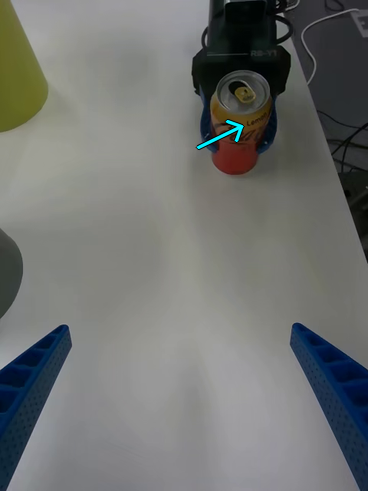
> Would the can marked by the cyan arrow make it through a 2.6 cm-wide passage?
no
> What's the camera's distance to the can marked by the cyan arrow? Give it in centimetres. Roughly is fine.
approximately 30 cm
